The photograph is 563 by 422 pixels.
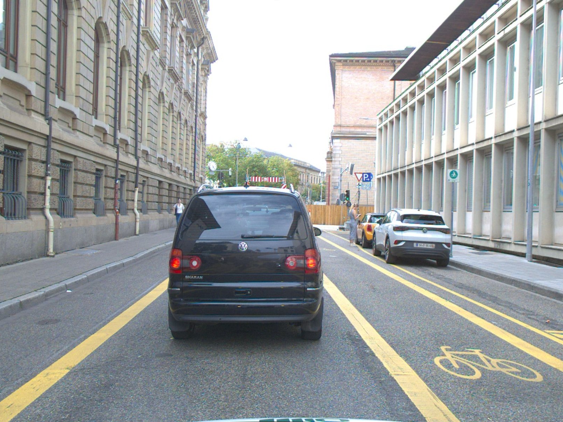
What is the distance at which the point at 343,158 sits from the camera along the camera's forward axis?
6458 cm

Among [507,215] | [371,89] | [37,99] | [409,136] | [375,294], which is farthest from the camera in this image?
[371,89]

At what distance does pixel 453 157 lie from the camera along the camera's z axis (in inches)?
1065

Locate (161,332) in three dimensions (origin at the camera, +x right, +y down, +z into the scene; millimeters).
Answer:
(-1500, 1446, 7088)

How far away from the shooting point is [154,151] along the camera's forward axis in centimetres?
2993

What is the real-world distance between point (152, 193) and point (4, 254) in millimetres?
17606

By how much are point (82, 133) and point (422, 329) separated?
45.6ft

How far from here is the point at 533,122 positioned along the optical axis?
58.6 ft

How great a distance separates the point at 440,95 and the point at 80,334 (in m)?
25.9

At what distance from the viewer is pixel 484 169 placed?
23.5m

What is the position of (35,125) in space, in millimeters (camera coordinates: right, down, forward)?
(-6002, -1987, 13759)

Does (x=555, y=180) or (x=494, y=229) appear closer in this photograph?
(x=555, y=180)

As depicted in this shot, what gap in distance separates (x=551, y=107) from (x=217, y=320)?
1540 centimetres

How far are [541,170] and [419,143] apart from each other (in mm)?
15680

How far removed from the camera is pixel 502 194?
21.5 meters

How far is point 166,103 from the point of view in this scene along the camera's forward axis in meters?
33.3

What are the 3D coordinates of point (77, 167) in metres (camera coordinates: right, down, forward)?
(-6.26, -1.27, 17.38)

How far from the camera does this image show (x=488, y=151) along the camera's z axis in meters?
23.1

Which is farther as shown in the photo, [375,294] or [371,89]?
[371,89]

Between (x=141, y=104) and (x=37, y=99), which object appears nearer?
(x=37, y=99)

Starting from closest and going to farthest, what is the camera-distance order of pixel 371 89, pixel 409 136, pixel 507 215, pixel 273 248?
1. pixel 273 248
2. pixel 507 215
3. pixel 409 136
4. pixel 371 89

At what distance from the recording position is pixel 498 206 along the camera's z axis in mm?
21531

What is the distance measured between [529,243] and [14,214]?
14.8 meters
